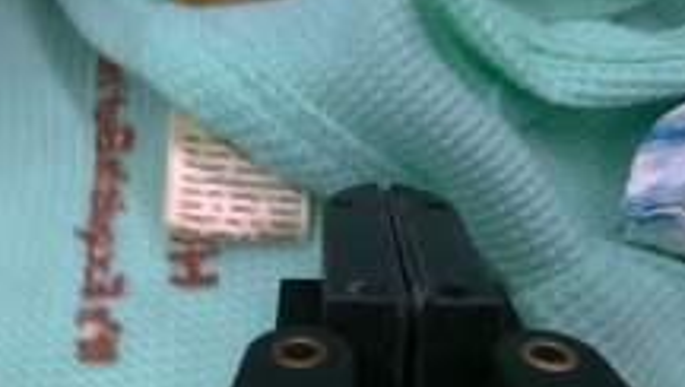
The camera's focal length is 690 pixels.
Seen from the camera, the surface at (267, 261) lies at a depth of 112 millimetres.
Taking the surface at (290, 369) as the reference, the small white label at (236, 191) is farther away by 48 millimetres.
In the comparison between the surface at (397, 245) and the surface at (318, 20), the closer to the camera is the surface at (397, 245).
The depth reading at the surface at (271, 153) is 104 millimetres.
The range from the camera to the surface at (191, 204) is 113 millimetres.
